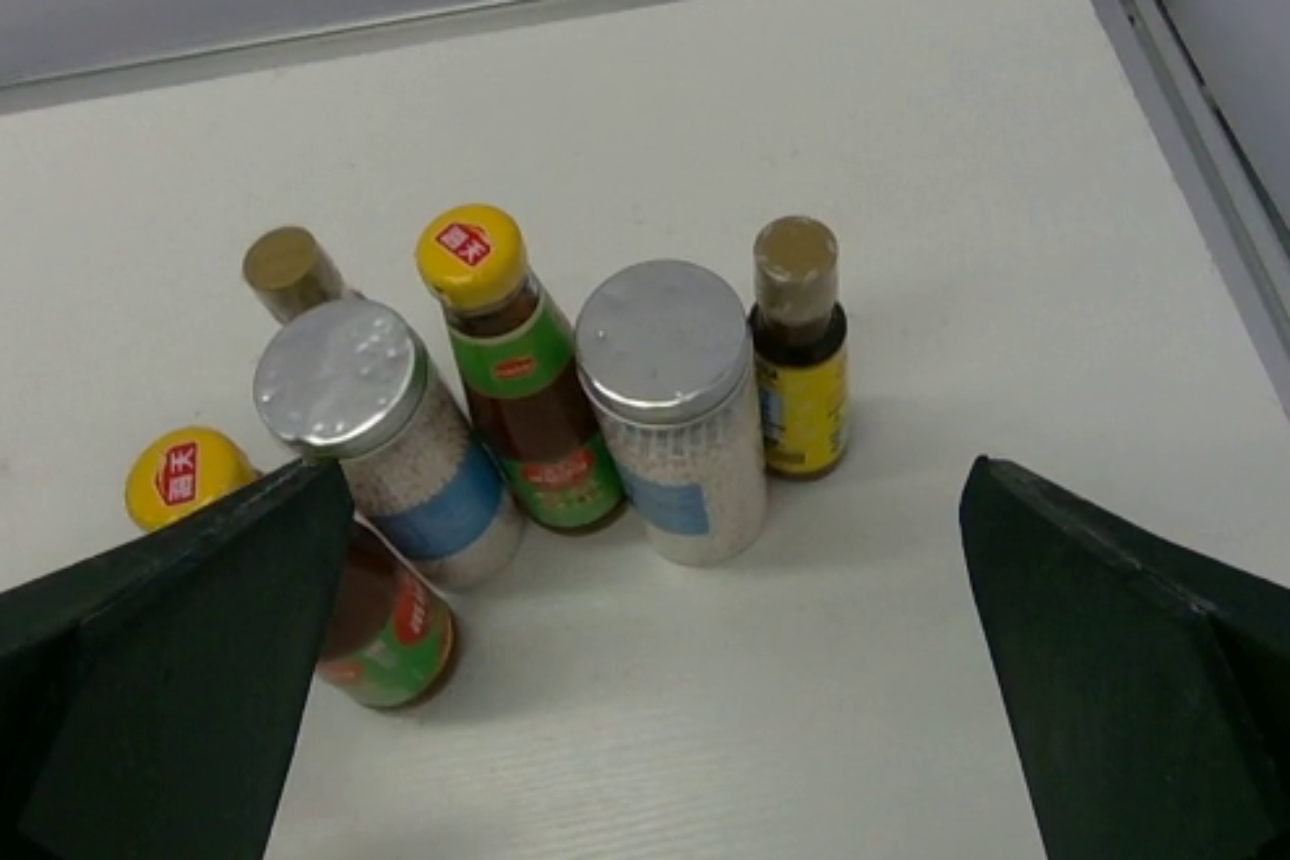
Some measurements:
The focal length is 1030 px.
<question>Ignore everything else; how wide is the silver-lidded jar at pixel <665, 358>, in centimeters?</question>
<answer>It's about 5.3 cm across.</answer>
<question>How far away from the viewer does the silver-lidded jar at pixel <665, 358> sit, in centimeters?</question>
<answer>Roughly 32.8 cm.</answer>
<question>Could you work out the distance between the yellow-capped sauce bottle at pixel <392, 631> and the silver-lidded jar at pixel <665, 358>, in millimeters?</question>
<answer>~147 mm</answer>
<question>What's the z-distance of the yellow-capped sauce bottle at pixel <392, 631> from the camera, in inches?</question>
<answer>It's 14.6 in away.</answer>
